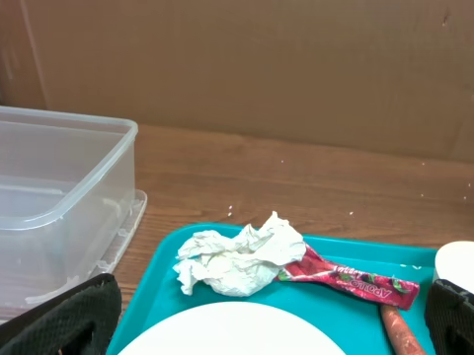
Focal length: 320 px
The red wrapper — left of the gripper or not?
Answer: no
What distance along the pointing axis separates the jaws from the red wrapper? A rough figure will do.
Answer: 141 mm
